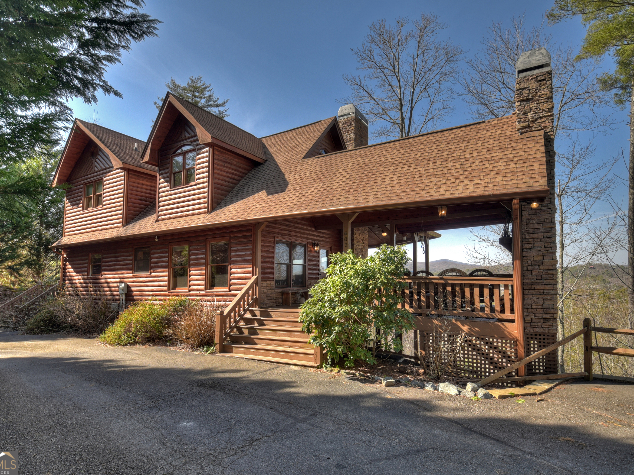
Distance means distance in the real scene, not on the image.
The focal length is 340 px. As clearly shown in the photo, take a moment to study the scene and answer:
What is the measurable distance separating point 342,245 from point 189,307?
712 centimetres

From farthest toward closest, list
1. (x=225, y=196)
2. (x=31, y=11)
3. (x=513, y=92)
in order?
(x=513, y=92) > (x=225, y=196) > (x=31, y=11)

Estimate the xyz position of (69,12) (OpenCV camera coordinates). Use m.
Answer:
(-5.14, -4.68, 6.95)

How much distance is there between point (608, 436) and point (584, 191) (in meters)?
16.0

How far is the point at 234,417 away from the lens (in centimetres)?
493

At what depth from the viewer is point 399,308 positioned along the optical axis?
27.2ft

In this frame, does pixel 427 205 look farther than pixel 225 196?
No

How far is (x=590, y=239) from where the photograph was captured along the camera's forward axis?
55.2ft

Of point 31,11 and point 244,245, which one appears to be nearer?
point 31,11

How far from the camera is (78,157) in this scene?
56.7 ft

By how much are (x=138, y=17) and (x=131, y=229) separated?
7.73 m

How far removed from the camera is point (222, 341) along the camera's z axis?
31.2ft

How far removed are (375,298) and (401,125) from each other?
55.4ft

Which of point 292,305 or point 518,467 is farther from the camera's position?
point 292,305

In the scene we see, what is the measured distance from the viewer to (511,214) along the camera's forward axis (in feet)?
30.0

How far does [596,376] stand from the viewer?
7.82 meters

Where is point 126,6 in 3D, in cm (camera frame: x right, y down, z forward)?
(-558, -676, 986)

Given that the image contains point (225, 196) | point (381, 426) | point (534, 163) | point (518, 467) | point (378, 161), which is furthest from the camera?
point (225, 196)

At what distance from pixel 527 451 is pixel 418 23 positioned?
76.3ft

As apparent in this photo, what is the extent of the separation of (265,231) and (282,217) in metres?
1.67

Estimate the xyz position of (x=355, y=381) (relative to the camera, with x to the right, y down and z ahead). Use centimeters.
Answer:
(76, 288, 693)

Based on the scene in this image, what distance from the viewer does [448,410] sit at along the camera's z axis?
5.43 meters

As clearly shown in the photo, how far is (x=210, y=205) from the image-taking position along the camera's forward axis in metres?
12.5
